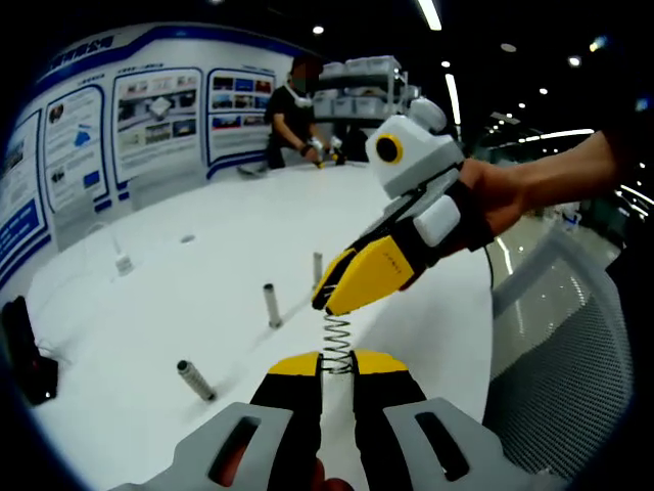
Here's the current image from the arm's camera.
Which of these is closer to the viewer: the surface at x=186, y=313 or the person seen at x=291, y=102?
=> The surface at x=186, y=313 is in front.
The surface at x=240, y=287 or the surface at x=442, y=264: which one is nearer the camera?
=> The surface at x=240, y=287 is the nearer one.
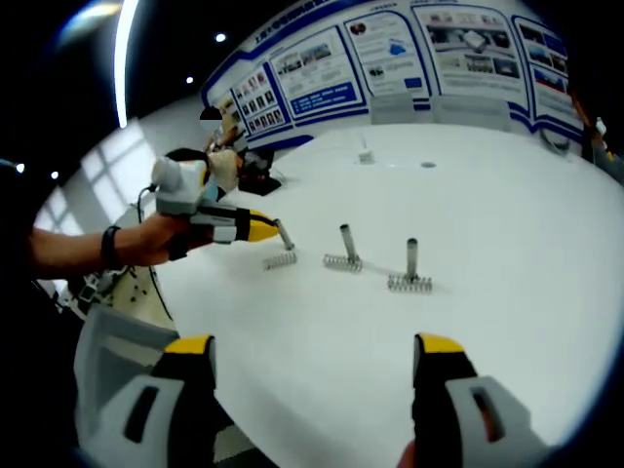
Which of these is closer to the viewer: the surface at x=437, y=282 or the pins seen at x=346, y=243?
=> The surface at x=437, y=282 is in front.
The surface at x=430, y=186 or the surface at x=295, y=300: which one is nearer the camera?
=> The surface at x=295, y=300 is the nearer one.
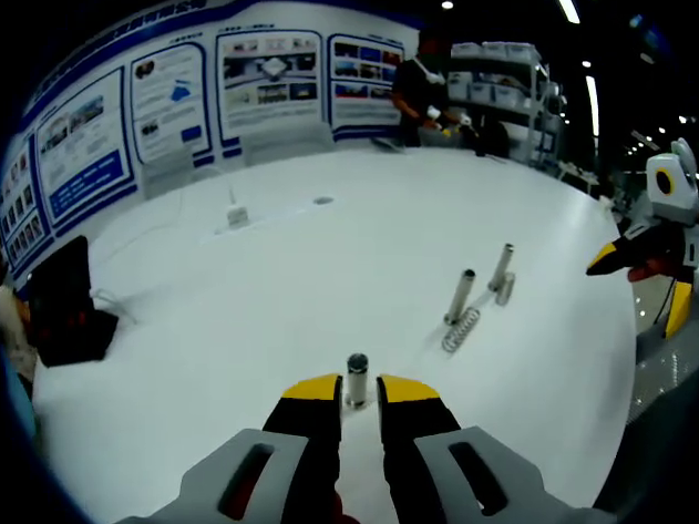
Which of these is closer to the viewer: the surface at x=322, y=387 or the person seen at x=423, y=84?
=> The surface at x=322, y=387 is in front.
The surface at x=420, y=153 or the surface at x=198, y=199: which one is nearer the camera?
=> The surface at x=198, y=199 is the nearer one.
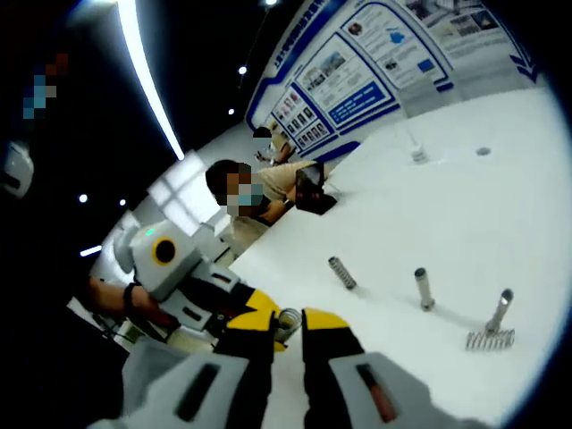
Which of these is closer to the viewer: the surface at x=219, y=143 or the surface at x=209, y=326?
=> The surface at x=209, y=326 is in front.
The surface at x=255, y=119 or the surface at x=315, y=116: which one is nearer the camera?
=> The surface at x=315, y=116 is the nearer one.
